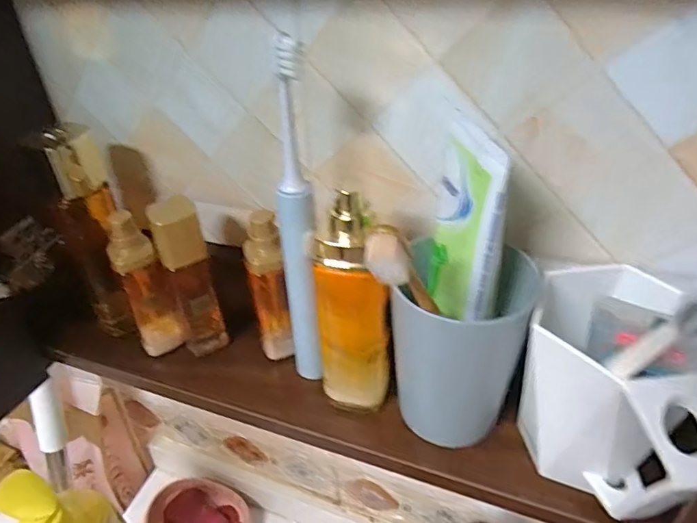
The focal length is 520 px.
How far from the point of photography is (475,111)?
0.900 ft

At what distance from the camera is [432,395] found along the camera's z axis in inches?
12.15

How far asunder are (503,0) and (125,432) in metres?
0.624

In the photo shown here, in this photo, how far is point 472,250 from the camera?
0.251 m

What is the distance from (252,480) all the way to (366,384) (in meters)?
0.371

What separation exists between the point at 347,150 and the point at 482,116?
81 mm

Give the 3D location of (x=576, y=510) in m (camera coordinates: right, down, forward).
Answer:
(0.125, 0.137, 0.294)

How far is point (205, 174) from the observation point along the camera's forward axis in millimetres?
371

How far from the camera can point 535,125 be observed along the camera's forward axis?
270 mm

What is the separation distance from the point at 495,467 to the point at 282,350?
158 millimetres

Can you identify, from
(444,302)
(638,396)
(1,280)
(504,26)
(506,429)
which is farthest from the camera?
(1,280)

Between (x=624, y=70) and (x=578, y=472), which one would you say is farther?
(x=578, y=472)

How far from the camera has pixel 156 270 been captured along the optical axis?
13.75 inches

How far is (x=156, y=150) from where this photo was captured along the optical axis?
372 millimetres

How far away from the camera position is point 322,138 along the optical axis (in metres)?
0.316

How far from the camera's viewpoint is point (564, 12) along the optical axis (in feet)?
0.782

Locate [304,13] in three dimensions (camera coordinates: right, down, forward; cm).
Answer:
(-2.4, -13.3, 27.7)

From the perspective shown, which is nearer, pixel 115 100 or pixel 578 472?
pixel 578 472

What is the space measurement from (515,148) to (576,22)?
64 mm

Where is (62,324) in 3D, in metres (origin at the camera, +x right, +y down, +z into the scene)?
(-0.227, 0.050, 0.398)

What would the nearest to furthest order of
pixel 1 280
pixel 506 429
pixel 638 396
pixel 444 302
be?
pixel 638 396 → pixel 444 302 → pixel 506 429 → pixel 1 280

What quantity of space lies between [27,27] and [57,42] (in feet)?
0.077
